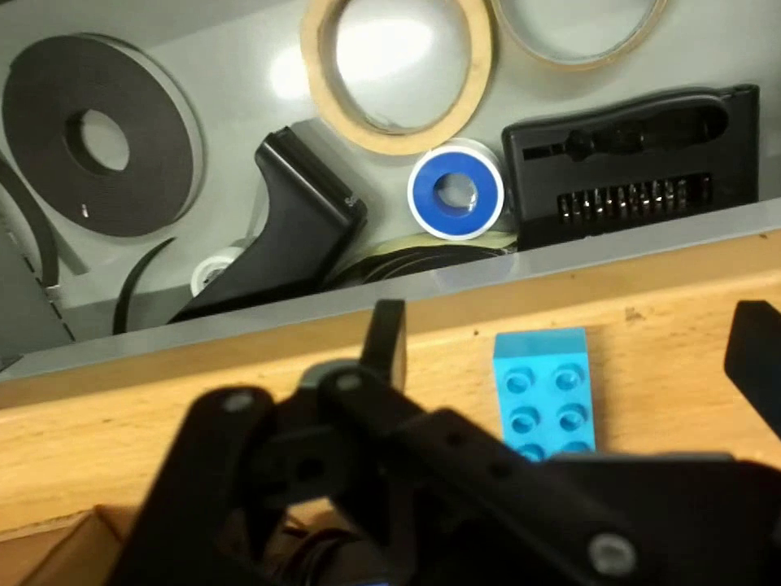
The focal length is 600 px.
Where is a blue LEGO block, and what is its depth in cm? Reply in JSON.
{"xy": [546, 395], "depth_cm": 21.8}
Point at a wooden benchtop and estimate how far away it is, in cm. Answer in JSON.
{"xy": [671, 357], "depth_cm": 22.9}
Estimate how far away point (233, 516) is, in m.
0.081
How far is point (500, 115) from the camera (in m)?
0.336
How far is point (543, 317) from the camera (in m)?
0.231
